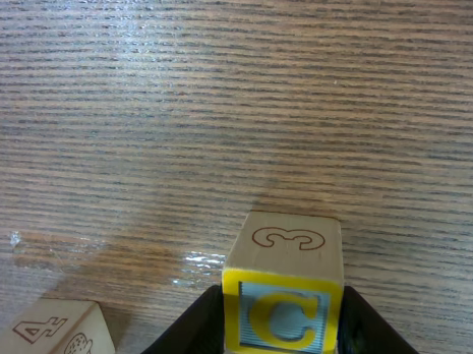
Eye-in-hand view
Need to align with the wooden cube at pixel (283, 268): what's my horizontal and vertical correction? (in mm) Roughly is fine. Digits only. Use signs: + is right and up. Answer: [1, 17]
